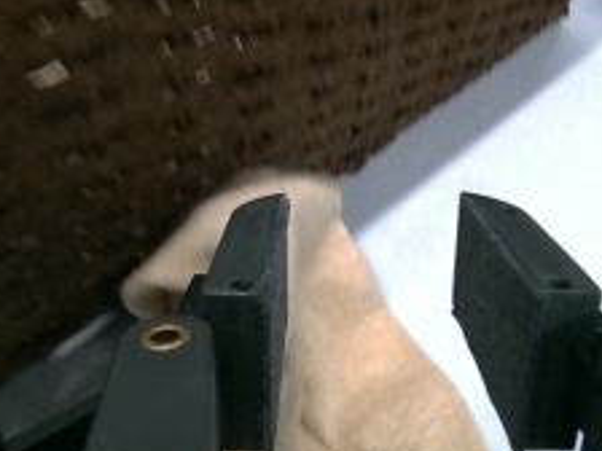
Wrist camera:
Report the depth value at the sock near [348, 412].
about 165 mm
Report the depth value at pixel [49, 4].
about 102 mm
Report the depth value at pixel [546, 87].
about 284 mm
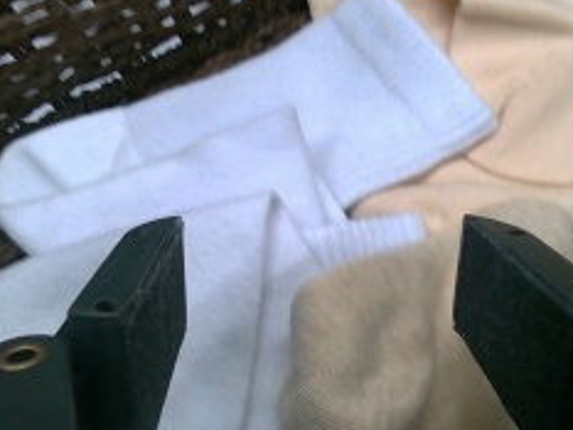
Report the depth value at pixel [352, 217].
about 163 mm
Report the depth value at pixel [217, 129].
about 177 mm
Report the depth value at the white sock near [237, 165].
about 148 mm
